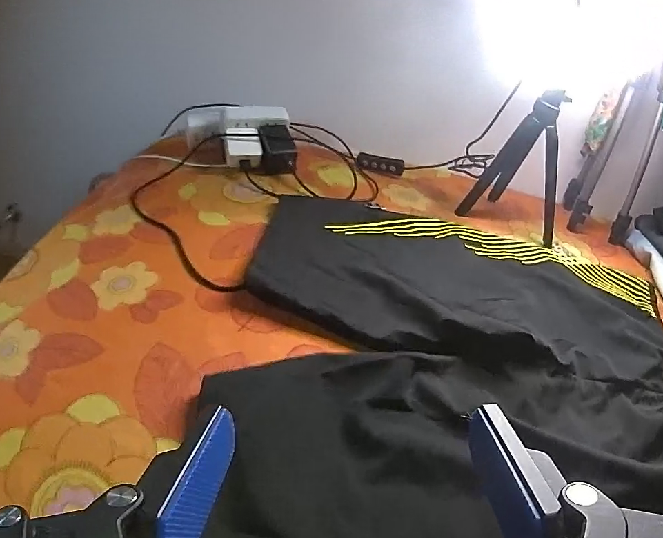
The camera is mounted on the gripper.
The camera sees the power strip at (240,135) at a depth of 21 inches.
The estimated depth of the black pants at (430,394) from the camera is 11 inches.
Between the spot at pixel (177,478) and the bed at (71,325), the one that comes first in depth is the spot at pixel (177,478).
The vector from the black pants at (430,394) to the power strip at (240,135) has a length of 16 inches.
